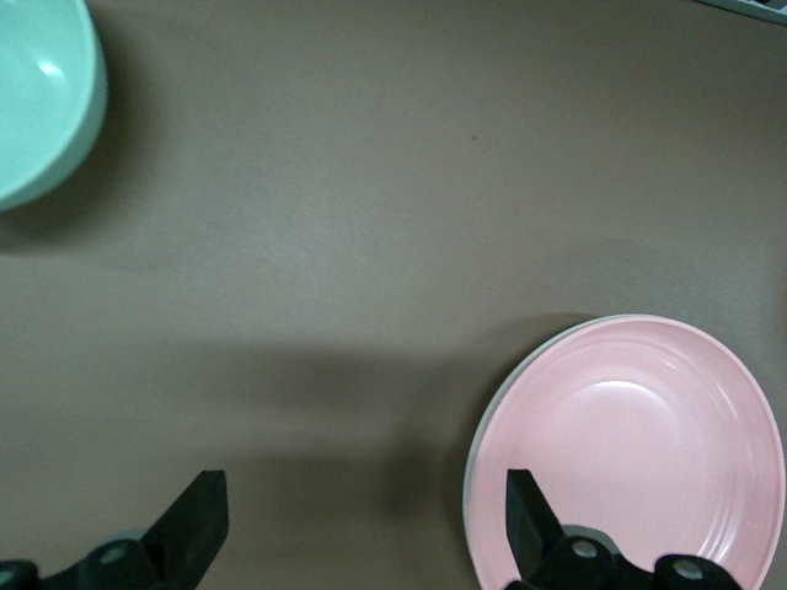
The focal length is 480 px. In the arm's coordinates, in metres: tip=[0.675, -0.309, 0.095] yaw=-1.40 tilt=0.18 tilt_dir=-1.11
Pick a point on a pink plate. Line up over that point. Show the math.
Pink plate: pixel (641, 424)
Spot straight below the gripper: (348, 405)
Offset right in the image ~ 0.177 m
Offset up in the image ~ -0.020 m
Image right, in the arm's axes = (cos(yaw), sin(yaw)) = (cos(-1.40), sin(-1.40)) = (0.170, -0.985)
Image up, in the arm's axes = (-sin(yaw), cos(yaw)) = (0.985, 0.170)
Move = offset right * image right + offset up * image up = 0.177 * (0.170, -0.985) + (-0.020) * (0.985, 0.170) = (0.010, -0.178) m
Goal = tip + move = (0.675, -0.309) + (0.010, -0.178) = (0.685, -0.487) m
Length of the move = sqrt(0.010**2 + (-0.178)**2) = 0.178 m
Lined up before moving (within 0.02 m)? 0.178 >= 0.02, so no
